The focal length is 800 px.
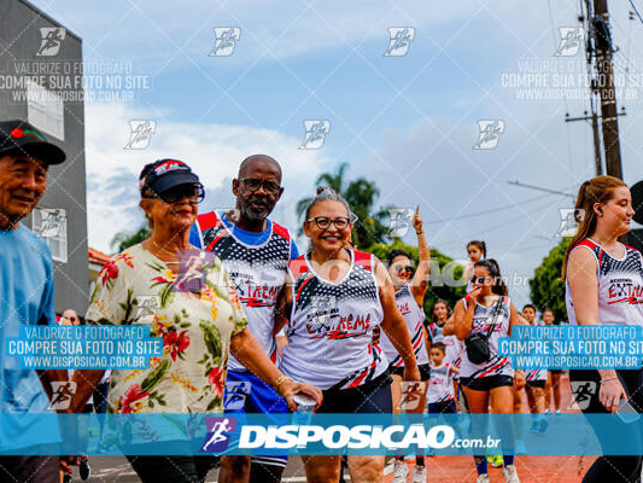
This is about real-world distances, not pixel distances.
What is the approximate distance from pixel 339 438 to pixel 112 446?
5.71ft

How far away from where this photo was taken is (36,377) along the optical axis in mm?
3159

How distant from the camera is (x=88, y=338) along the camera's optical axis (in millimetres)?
3516

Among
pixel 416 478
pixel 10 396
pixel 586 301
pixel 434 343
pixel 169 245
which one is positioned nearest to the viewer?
pixel 10 396

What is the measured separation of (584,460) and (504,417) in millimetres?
1695

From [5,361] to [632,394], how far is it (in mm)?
3348

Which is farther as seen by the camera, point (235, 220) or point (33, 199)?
point (235, 220)

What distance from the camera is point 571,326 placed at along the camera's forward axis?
515 cm

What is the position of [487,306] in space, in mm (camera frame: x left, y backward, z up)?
(-1686, -8091, -654)

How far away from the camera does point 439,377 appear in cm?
1028

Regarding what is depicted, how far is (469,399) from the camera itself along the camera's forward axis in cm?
778

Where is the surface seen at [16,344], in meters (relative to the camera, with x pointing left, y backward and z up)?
(1.15, -3.03, -0.39)

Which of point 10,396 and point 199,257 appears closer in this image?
point 10,396

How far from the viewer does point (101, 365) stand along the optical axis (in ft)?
11.1

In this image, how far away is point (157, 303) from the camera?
338 centimetres

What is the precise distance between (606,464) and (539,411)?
8503mm

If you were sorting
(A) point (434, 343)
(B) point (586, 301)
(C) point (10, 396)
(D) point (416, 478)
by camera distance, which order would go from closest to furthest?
(C) point (10, 396) < (B) point (586, 301) < (D) point (416, 478) < (A) point (434, 343)

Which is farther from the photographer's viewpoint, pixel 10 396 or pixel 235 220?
pixel 235 220

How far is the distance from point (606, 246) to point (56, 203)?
18674 millimetres

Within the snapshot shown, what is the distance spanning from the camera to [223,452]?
4.08 meters

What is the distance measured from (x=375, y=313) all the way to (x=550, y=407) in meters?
11.9

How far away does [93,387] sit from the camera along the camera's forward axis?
334cm

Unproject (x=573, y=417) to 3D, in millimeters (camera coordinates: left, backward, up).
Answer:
(-4130, -13071, -2875)
